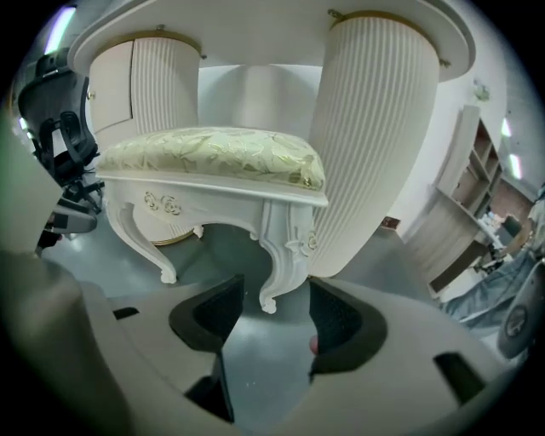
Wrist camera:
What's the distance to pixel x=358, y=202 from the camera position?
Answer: roughly 24.4 cm
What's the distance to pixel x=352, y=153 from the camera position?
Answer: roughly 20.1 cm
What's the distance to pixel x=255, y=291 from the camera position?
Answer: roughly 38.2 cm
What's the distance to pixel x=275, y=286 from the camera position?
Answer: roughly 17.4 cm
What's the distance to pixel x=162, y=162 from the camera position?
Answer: roughly 9.4 cm
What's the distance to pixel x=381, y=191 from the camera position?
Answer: roughly 21.7 cm
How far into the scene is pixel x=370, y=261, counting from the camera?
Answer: roughly 51.7 cm
